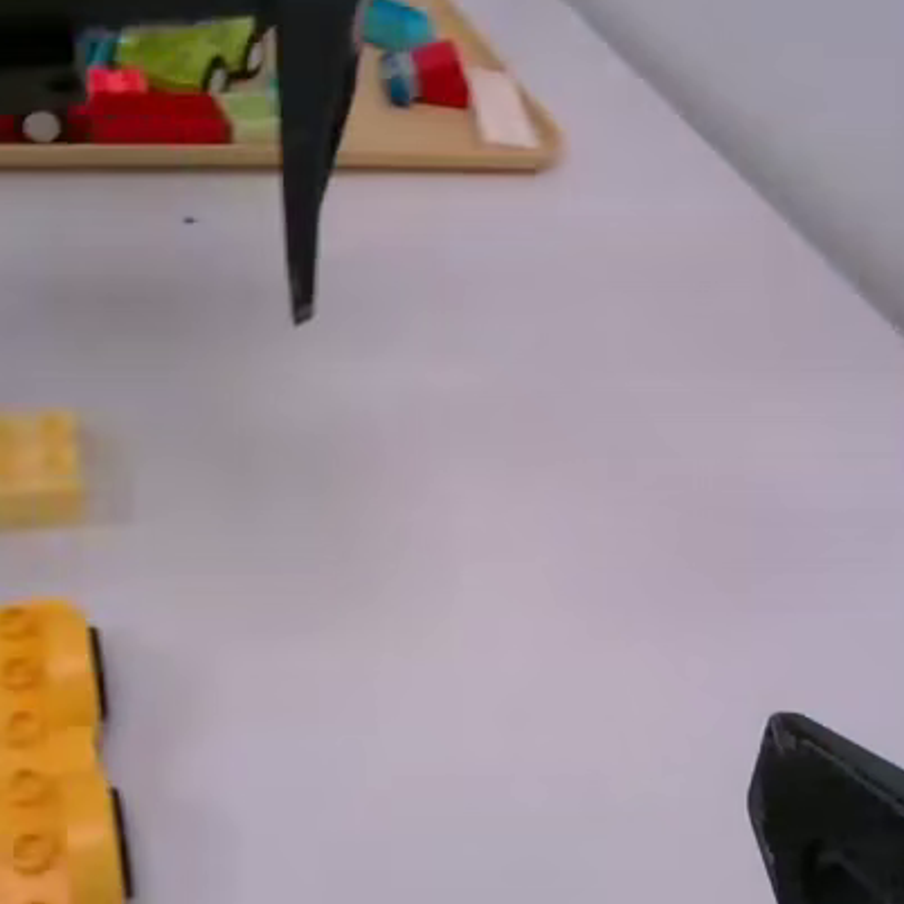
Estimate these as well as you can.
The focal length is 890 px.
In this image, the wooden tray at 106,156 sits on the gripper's left.
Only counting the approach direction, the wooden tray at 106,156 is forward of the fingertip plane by 39 cm.
